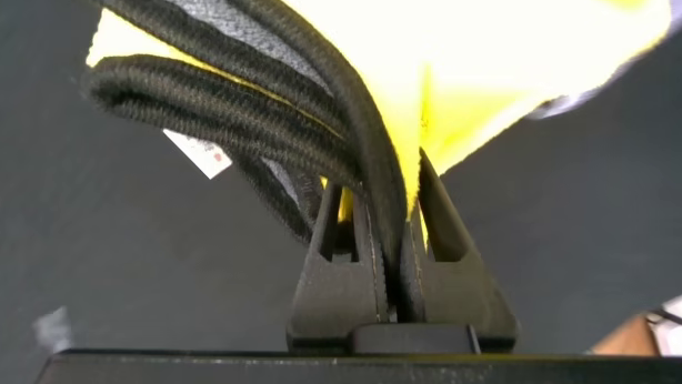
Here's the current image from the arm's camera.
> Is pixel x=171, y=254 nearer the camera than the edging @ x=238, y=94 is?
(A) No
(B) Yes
A
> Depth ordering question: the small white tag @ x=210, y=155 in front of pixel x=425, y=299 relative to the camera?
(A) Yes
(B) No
B
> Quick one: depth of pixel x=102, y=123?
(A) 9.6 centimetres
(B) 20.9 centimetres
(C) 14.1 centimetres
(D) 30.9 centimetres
B
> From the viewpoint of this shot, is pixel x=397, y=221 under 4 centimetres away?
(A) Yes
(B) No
B
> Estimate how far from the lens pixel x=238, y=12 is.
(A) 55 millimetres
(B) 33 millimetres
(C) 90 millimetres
C
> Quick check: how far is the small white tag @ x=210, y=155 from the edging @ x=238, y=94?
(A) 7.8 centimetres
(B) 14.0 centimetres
B
